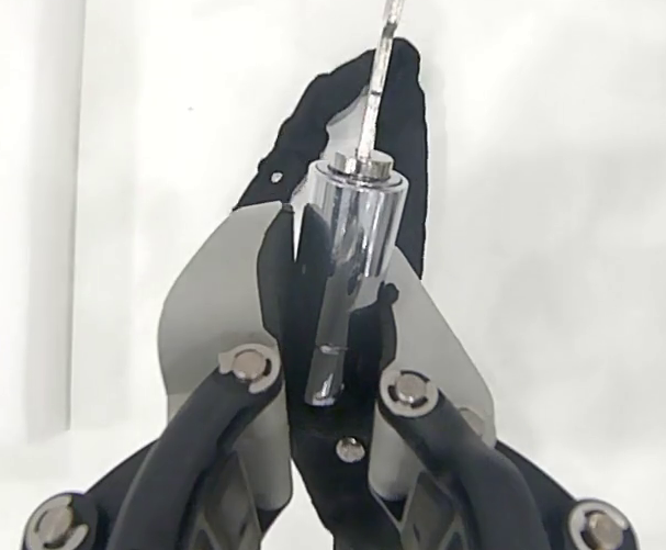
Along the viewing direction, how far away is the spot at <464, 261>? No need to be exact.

12 in.

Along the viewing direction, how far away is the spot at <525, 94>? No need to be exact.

12 in.

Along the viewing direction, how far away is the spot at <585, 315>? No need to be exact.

12 in.

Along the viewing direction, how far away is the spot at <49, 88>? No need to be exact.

11 in.

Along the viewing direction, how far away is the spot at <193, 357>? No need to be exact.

4 in.

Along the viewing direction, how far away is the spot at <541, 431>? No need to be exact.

11 in.

